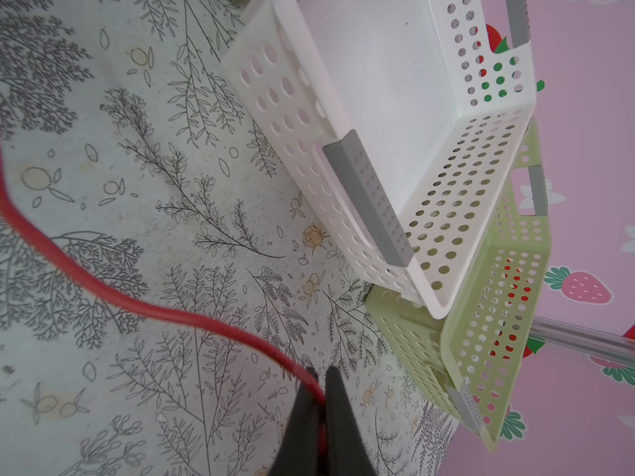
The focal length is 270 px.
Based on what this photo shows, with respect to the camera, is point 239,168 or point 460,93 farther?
point 460,93

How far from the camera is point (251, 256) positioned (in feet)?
0.604

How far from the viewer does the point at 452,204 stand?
256 millimetres

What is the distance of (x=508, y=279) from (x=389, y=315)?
27.7 centimetres

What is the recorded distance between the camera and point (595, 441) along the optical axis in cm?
40.1

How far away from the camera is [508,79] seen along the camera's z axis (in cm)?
29.9

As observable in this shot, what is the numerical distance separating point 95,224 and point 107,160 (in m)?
0.030

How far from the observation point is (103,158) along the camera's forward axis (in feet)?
0.430

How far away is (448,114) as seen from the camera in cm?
33.5

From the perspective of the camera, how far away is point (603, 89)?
13.69 inches

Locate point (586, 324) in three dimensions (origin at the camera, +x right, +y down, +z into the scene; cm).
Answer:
(51.9, 15.6, 51.0)

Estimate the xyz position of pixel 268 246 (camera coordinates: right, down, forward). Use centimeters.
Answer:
(-3.5, 0.5, 19.2)

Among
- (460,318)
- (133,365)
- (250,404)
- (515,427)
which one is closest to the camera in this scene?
(133,365)

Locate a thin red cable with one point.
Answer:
[159,315]

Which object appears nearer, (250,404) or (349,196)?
(349,196)

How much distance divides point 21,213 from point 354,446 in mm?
155

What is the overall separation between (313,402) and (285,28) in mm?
117

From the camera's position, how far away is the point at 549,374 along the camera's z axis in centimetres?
50.0
